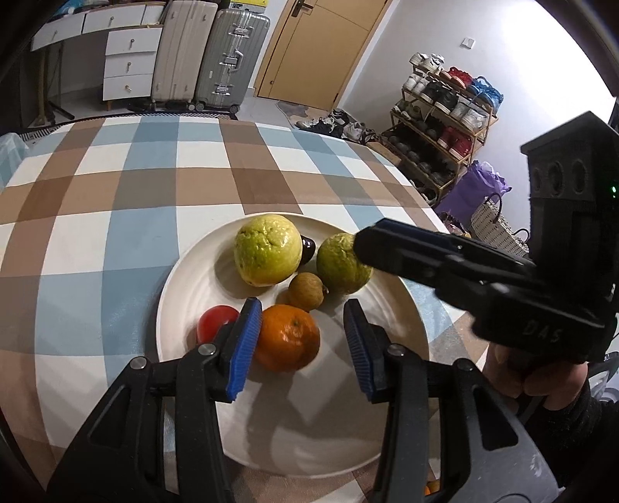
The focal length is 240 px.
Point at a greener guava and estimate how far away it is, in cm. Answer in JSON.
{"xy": [342, 263], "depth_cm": 16.5}
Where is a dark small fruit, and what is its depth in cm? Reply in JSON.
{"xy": [308, 248], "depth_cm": 18.3}
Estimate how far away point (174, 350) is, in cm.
10.8
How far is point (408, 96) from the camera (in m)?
1.473
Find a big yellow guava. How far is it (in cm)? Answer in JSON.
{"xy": [268, 250], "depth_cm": 14.2}
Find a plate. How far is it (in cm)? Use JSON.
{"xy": [186, 286], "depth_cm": 13.5}
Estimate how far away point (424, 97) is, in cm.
118.5
